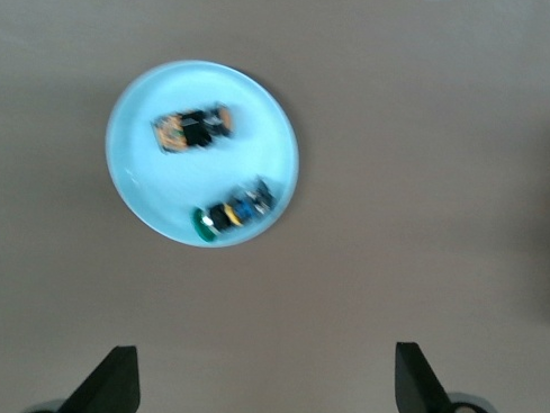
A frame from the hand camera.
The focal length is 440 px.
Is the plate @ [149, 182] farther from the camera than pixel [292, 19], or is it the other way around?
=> plate @ [149, 182]
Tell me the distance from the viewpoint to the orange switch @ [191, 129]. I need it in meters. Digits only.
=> 0.404
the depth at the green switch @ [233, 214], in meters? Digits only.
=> 0.424
